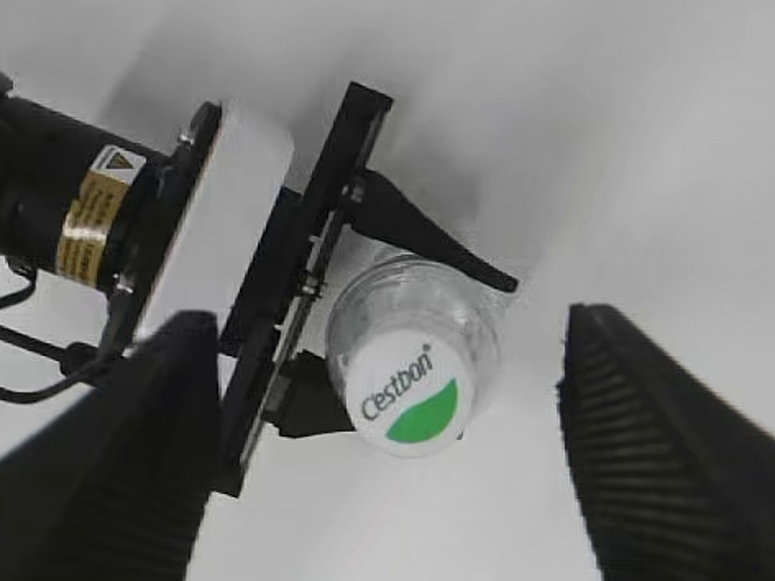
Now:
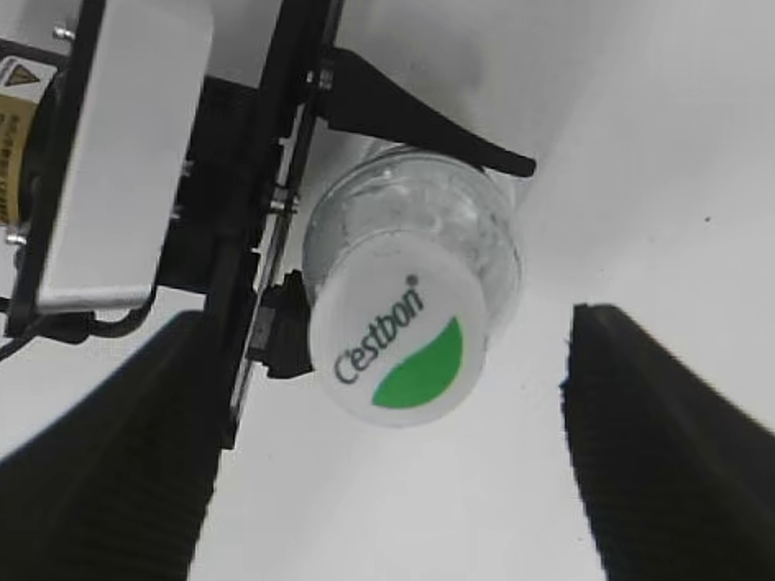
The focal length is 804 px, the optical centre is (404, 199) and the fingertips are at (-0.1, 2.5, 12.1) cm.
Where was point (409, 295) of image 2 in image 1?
[423, 358]
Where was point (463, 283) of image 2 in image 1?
[462, 356]
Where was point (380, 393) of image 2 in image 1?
[393, 429]
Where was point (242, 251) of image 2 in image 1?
[271, 326]
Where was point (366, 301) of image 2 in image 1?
[391, 358]
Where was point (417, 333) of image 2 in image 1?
[426, 387]
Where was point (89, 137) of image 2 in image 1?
[192, 224]
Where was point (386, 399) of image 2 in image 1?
[397, 435]
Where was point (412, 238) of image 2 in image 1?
[425, 321]
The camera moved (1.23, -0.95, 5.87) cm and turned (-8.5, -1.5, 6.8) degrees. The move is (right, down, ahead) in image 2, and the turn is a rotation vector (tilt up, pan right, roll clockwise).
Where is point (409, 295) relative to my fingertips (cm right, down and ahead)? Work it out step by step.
Match in image 1: (423, 358)
Lens distortion: small
With the camera's turn undone = (423, 358) rotated by (8.5, 1.5, -6.8) degrees = (455, 233)
Parallax in y = 233 − 295 = -62 px
Pixels from centre = 233 − 199 = 34 px
Depth = (focal length × move down − pixels from centre × move ahead) ÷ parallax = (804 × (-0.95) − 34 × 5.87) ÷ (-62) = (-763.8 − 199.58) ÷ (-62) = -963.38 ÷ (-62) = 15.5 cm
Right of the camera = (x − centre x) × depth ÷ focal length = (409 − 404) × 15.5 ÷ 804 = 0.1 cm
Down from the camera = (y − centre y) × depth ÷ focal length = (295 − 199) × 15.5 ÷ 804 = 1.9 cm
Offset = (right, down, depth) − fingertips = (0.1, 1.9, 15.5) − (-0.1, 2.5, 12.1) = (0.2, -0.6, 3.4) cm
Would closing now pinch that exact spot? no
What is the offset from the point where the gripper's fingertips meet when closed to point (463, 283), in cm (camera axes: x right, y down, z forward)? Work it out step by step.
Match in image 1: (462, 356)
Lens distortion: small
With the camera's turn undone = (462, 356) rotated by (8.5, 1.5, -6.8) degrees = (493, 226)
Parallax in y = 226 − 283 = -57 px
Pixels from centre = 226 − 199 = 27 px
Depth = (focal length × move down − pixels from centre × move ahead) ÷ parallax = (804 × (-0.95) − 27 × 5.87) ÷ (-57) = (-763.8 − 158.49) ÷ (-57) = -922.29 ÷ (-57) = 16.2 cm
Right of the camera = (x − centre x) × depth ÷ focal length = (463 − 404) × 16.2 ÷ 804 = 1.2 cm
Down from the camera = (y − centre y) × depth ÷ focal length = (283 − 199) × 16.2 ÷ 804 = 1.7 cm
Offset = (right, down, depth) − fingertips = (1.2, 1.7, 16.2) − (-0.1, 2.5, 12.1) = (1.3, -0.8, 4.1) cm
Would closing now pinch that exact spot? no
